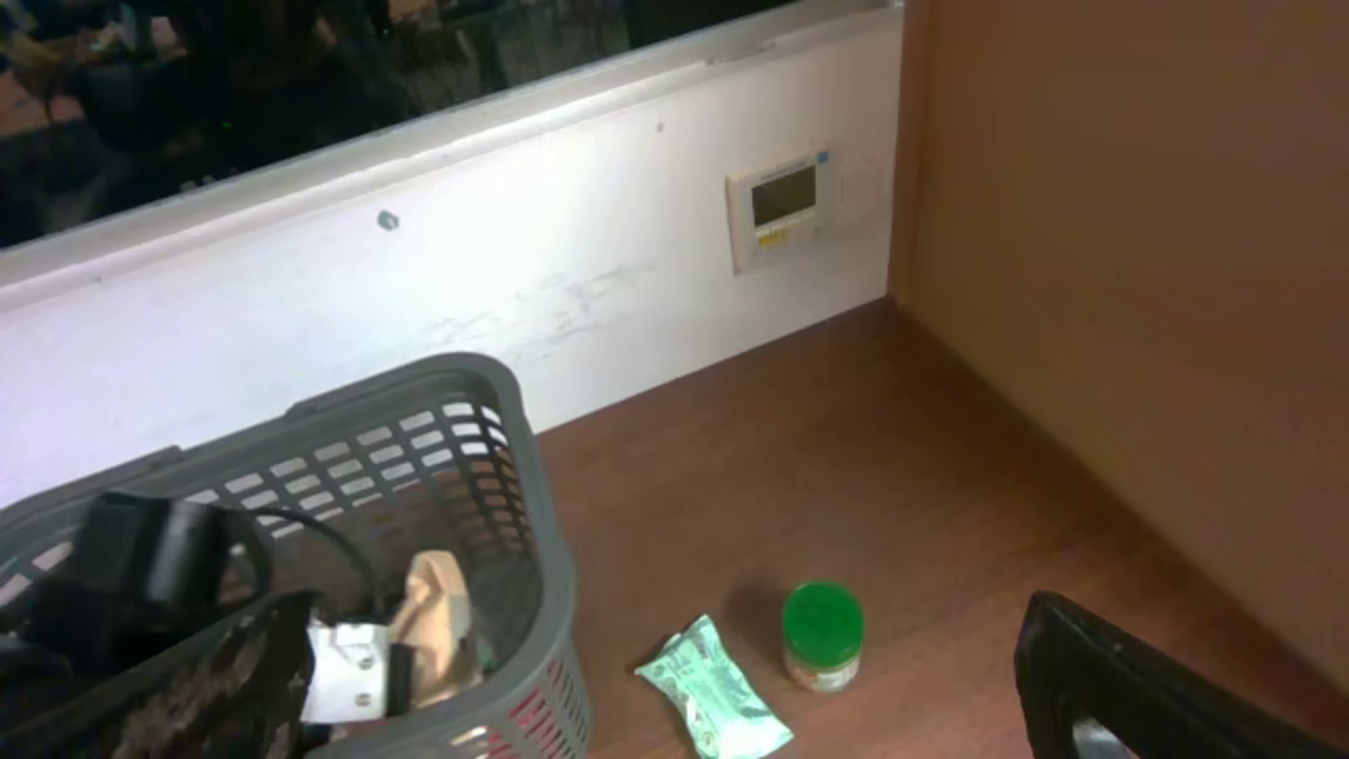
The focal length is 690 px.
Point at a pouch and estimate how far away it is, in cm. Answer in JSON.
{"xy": [713, 690], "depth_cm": 58.4}
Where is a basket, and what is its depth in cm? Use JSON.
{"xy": [317, 418], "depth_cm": 53.9}
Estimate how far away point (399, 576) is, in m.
0.682
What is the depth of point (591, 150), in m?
0.663
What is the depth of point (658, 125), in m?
0.673
